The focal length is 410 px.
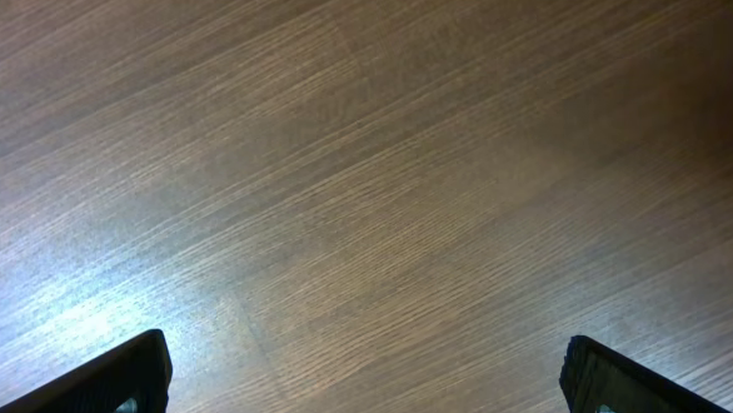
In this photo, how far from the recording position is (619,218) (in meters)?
0.298

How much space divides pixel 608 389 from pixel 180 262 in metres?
0.304

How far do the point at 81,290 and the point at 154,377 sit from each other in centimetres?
29.2

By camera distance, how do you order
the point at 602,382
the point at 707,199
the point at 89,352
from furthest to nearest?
the point at 89,352 → the point at 707,199 → the point at 602,382

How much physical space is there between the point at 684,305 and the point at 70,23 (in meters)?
0.515

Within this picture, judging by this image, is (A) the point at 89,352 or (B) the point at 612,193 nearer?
(B) the point at 612,193

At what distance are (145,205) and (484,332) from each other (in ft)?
0.908

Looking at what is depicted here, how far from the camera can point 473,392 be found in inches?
12.08

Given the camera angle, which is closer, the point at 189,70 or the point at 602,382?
the point at 602,382

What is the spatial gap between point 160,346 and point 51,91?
0.322 meters

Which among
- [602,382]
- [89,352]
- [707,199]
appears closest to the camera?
[602,382]

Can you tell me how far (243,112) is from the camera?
309 mm

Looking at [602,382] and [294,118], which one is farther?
[294,118]

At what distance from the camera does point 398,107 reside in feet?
0.995

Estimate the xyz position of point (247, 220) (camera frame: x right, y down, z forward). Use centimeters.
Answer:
(-9.1, 1.1, 31.1)

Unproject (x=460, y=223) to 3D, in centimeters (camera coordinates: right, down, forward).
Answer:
(7.1, 1.3, 30.3)

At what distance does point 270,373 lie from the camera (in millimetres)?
314

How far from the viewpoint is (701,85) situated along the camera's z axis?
293mm

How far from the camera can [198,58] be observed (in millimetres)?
309

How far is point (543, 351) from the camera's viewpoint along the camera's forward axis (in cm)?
30.3

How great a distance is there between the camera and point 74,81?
1.029ft

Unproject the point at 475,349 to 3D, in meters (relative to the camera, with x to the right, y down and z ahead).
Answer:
(0.083, 0.108, 0.306)

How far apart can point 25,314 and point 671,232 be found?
501mm
